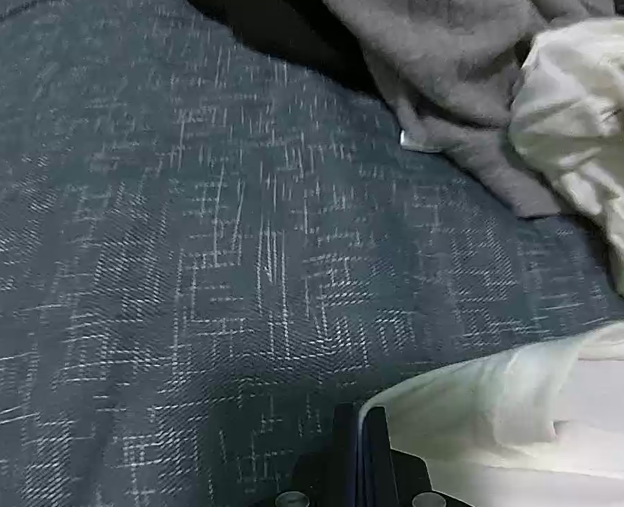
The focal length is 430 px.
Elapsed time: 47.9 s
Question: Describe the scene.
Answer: A black gripper at the bottom edge is at the edge of a piece of pale fabric. Beneath it is a dark blue-grey woven cloth with light streaks. More crumpled fabric, some grey and some cream, lies at the upper right.

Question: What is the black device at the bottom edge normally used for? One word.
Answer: Gripping

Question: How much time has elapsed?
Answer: The elapsed time is 47.9 s.

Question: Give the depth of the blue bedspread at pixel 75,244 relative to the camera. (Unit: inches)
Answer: 5.7 inches

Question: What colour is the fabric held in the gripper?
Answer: The fabric in the gripper is white.

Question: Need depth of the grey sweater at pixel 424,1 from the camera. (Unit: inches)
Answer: 6.8 inches

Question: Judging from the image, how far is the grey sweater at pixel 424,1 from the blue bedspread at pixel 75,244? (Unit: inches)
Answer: 7.1 inches

